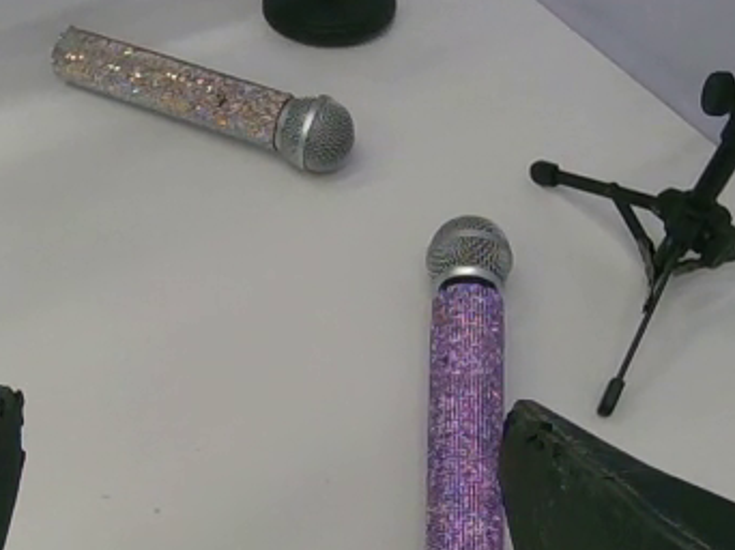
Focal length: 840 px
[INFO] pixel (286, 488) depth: 44 centimeters
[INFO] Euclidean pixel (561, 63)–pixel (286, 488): 43 centimeters
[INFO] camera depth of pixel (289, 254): 54 centimeters
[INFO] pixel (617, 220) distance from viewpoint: 59 centimeters
